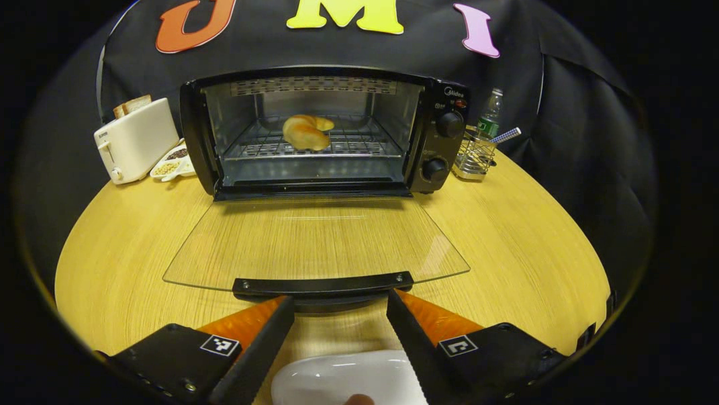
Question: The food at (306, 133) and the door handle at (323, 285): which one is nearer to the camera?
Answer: Going with the door handle.

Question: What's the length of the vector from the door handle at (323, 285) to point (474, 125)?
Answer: Best guess: 77.9cm.

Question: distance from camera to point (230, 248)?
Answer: 20.6cm or so.

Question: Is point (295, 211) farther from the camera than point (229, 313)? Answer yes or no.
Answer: Yes

